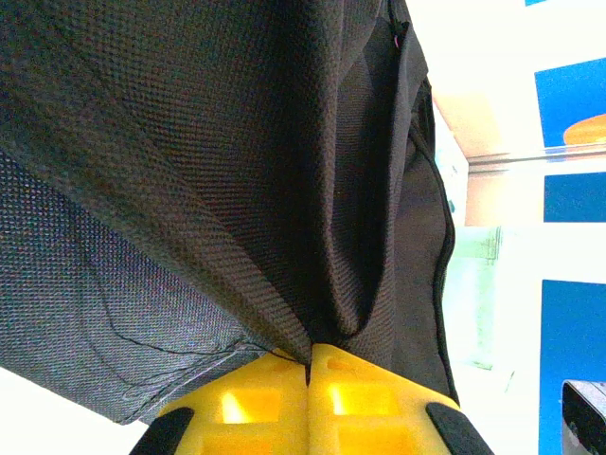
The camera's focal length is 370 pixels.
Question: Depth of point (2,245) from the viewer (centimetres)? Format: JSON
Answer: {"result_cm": 9.2}

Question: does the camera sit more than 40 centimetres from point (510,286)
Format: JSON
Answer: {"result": true}

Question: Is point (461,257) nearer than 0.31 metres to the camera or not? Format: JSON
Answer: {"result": false}

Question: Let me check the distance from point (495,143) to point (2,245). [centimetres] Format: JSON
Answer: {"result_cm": 79.9}

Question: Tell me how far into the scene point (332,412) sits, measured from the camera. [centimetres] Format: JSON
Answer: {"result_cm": 6.3}

